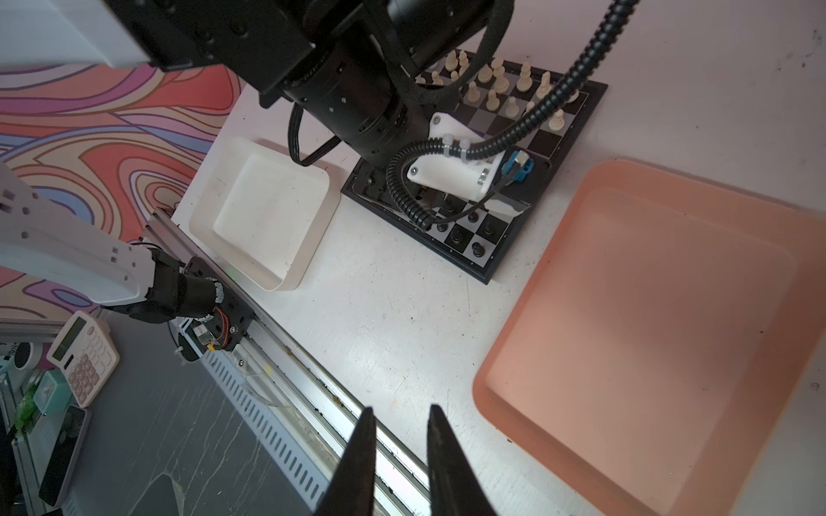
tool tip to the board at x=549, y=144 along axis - 28.7cm
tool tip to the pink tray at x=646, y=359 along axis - 13.6cm
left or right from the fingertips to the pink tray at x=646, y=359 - Right
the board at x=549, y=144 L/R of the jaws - Right
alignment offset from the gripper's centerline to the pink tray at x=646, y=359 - 23.3cm to the right / 11.2cm down
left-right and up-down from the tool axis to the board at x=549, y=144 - 17.7cm to the right / 4.7cm up
